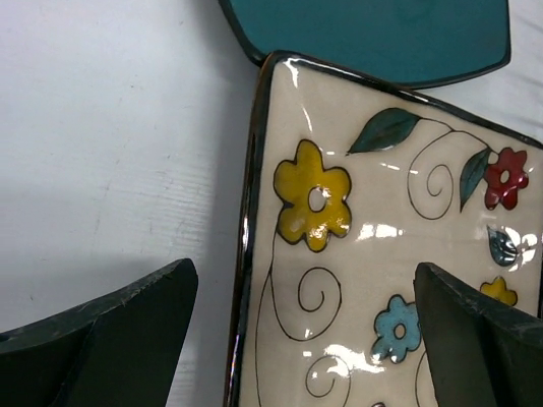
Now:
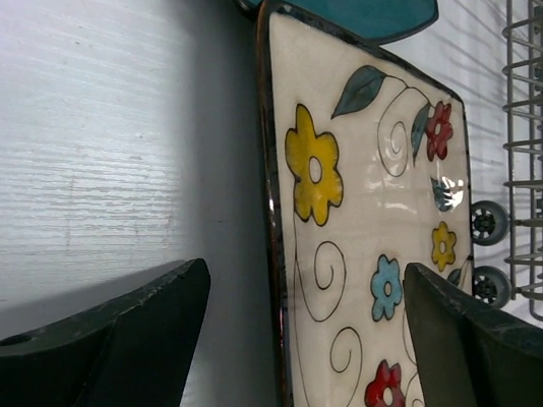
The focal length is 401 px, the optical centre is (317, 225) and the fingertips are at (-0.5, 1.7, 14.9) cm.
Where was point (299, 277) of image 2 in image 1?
[272, 292]
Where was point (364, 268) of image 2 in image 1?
[369, 302]
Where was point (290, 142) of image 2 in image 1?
[283, 172]
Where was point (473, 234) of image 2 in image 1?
out of view
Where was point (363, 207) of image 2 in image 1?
[377, 242]
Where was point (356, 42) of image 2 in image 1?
[379, 86]
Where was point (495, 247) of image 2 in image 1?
out of view
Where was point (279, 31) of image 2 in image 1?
[284, 76]
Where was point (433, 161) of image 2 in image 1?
[494, 210]
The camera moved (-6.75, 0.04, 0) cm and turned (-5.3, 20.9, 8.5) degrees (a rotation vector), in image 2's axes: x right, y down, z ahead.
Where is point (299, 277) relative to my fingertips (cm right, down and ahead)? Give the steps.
Match in image 1: (272, 292)
Lens distortion: small
Corrected for the turn = (272, 292) rotated by (5.3, -20.9, -8.5) degrees = (121, 278)
Parallax in x = 121 - 299 = -178 px
Pixels from centre = 121 - 317 = -196 px
Depth = (focal length * move right - pixels from centre * move ahead) / parallax = (401 * (-6.75) - (-196) * 0) / (-178) = (-2706.75 - 0) / (-178) = -2706.75 / (-178) = 15.2 cm
Right of the camera = (x - centre x) * depth / focal length = (299 - 317) * 15.2 / 401 = -0.7 cm
Down from the camera = (y - centre y) * depth / focal length = (277 - 225) * 15.2 / 401 = 2.0 cm
From the fingertips = (right, down, depth) - fingertips = (-0.7, 2.0, 15.2) - (-0.5, 1.7, 14.9) = (-0.2, 0.3, 0.3) cm
Is that point where the fingertips would close? yes
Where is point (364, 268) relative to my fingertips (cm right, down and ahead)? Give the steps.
Match in image 1: (369, 302)
Lens distortion: small
Corrected for the turn = (369, 302) rotated by (5.3, -20.9, -8.5) degrees = (230, 267)
Parallax in x = 230 - 364 = -134 px
Pixels from centre = 230 - 317 = -87 px
Depth = (focal length * move right - pixels from centre * move ahead) / parallax = (401 * (-6.75) - (-87) * 0) / (-134) = (-2706.75 - 0) / (-134) = -2706.75 / (-134) = 20.2 cm
Right of the camera = (x - centre x) * depth / focal length = (364 - 317) * 20.2 / 401 = 2.4 cm
Down from the camera = (y - centre y) * depth / focal length = (268 - 225) * 20.2 / 401 = 2.2 cm
From the fingertips = (right, down, depth) - fingertips = (2.4, 2.2, 20.2) - (-0.5, 1.7, 14.9) = (2.9, 0.5, 5.3) cm
Is that point where the fingertips would close? no
